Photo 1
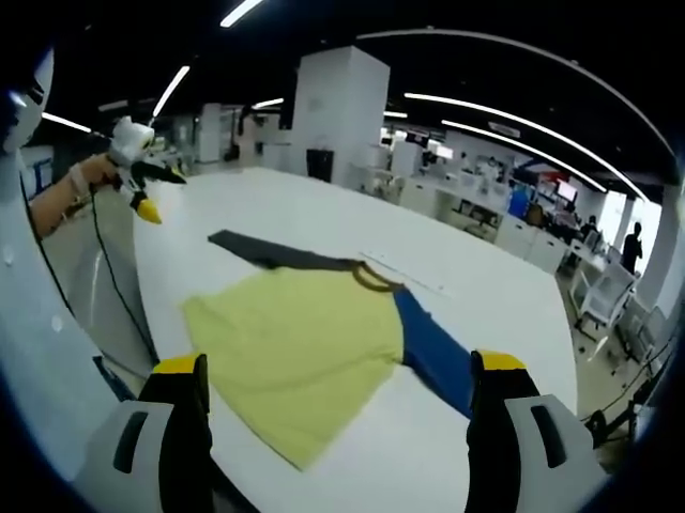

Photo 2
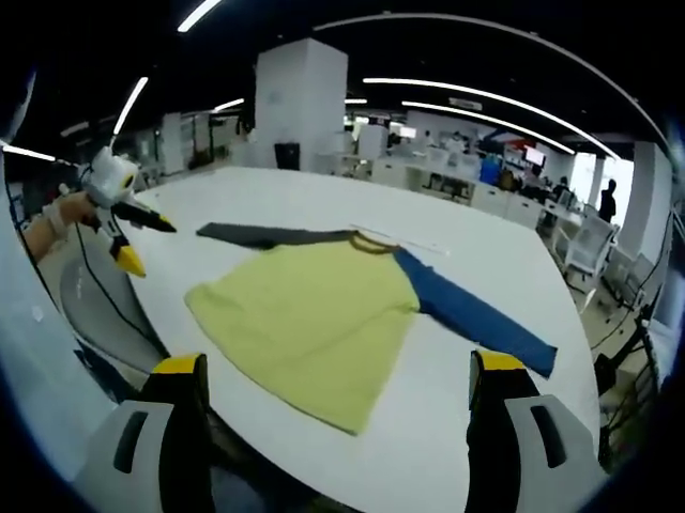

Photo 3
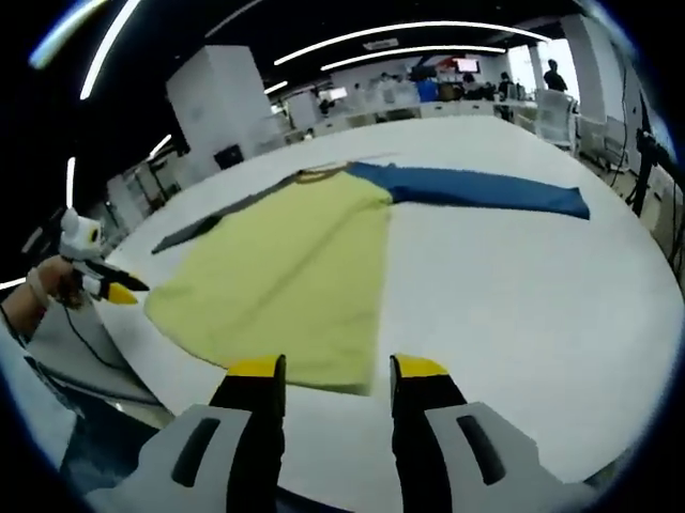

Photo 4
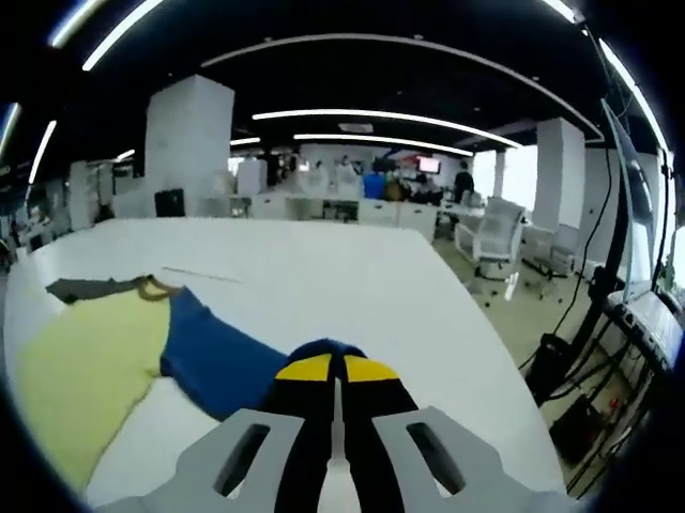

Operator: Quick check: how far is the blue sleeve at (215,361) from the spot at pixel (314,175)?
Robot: Approximately 226.7 cm
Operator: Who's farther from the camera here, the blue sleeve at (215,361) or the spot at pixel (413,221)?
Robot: The spot at pixel (413,221)
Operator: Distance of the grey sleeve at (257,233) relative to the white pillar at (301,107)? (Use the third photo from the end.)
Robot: Approximately 274.4 cm
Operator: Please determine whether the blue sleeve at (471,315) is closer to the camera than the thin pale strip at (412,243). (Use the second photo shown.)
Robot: Yes
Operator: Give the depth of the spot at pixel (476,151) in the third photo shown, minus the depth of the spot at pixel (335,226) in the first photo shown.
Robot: -44.3 cm
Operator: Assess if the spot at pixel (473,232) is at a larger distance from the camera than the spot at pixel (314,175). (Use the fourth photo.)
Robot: No
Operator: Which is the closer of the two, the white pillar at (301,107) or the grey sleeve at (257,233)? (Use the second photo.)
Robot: The grey sleeve
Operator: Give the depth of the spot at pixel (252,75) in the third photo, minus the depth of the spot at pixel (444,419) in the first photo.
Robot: 219.4 cm
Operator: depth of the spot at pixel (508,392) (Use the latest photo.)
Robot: Approximately 18.1 cm
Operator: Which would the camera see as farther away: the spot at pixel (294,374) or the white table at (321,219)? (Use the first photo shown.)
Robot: The white table at (321,219)
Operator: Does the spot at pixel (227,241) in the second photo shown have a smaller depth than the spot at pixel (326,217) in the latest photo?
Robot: Yes
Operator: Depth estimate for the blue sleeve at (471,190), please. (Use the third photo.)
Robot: Approximately 25.5 cm
